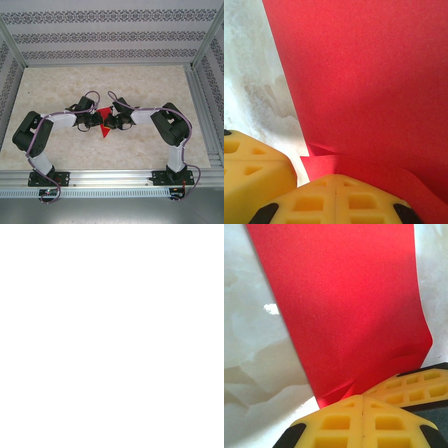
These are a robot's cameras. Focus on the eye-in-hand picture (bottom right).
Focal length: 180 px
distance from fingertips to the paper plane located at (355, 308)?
About 53mm.
